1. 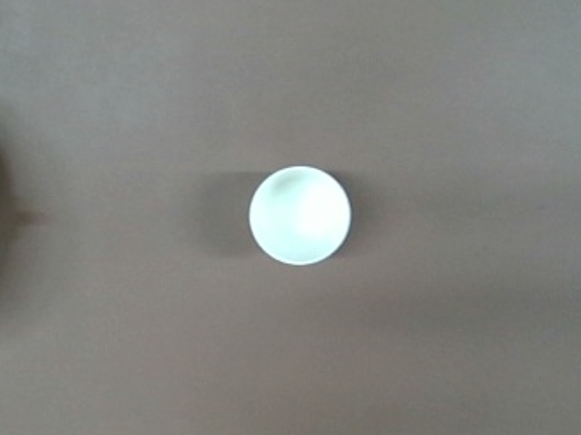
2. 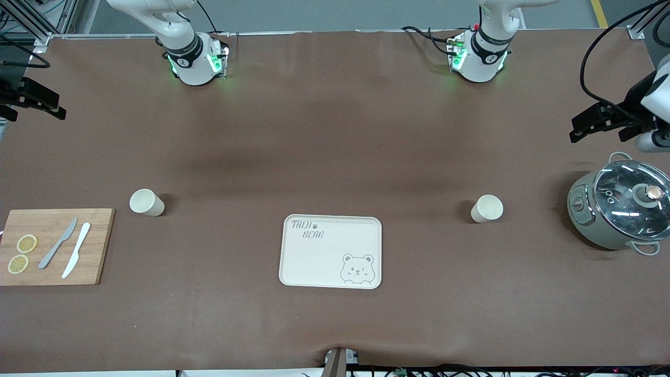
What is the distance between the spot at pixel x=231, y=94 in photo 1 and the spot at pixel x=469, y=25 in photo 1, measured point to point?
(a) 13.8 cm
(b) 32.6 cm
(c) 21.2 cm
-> c
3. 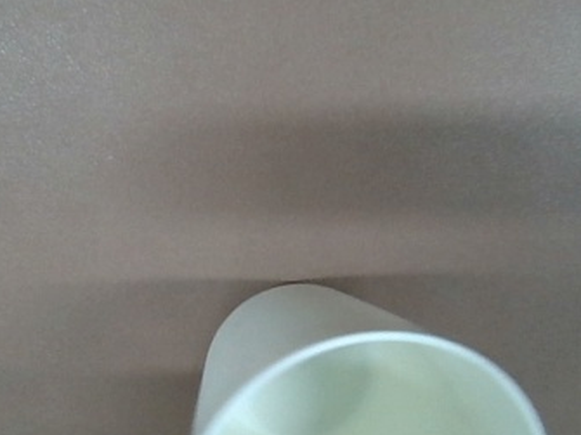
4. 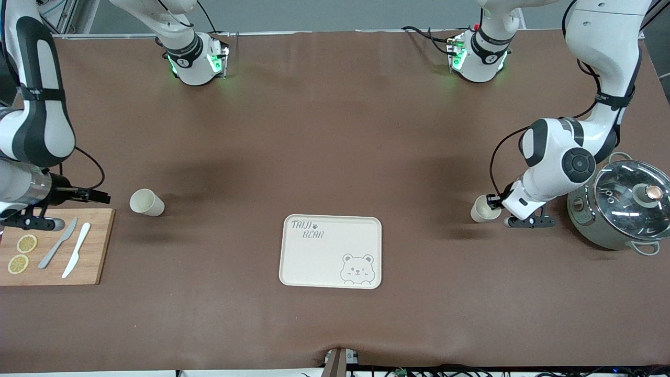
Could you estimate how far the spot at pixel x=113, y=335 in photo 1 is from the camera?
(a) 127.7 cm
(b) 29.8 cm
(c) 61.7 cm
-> c
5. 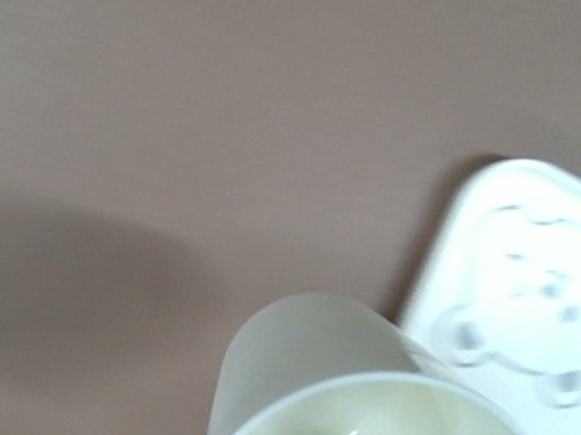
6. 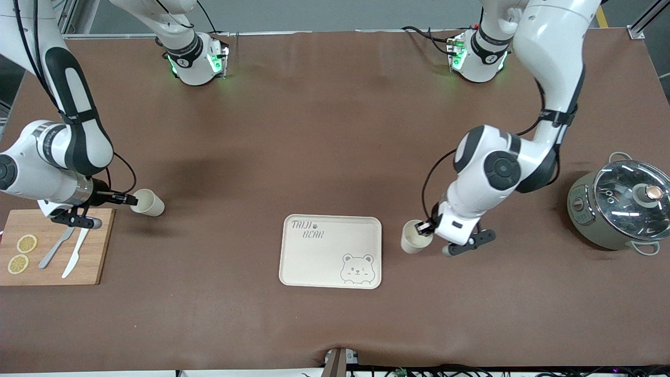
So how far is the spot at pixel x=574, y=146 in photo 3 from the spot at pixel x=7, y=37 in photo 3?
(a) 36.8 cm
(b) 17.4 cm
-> b
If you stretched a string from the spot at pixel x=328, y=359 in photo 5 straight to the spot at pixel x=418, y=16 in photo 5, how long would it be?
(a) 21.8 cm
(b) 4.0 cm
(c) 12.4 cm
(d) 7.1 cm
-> a
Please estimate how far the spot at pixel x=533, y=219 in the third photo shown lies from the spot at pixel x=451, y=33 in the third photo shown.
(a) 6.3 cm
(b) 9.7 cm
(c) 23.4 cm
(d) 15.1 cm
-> a
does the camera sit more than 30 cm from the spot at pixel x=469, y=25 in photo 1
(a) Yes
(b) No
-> a
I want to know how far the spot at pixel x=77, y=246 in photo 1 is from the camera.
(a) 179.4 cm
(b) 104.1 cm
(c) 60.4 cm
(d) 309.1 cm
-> c
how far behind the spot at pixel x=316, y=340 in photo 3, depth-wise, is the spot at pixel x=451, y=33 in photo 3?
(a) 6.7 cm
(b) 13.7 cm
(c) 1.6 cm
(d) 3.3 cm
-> a
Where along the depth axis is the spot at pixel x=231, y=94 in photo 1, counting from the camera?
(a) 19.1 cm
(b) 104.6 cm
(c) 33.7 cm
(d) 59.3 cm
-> d
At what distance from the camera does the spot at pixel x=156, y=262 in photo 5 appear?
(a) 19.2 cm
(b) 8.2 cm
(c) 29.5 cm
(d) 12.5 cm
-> c
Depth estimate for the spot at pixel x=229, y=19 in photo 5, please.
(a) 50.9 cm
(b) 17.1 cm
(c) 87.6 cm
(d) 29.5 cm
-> d
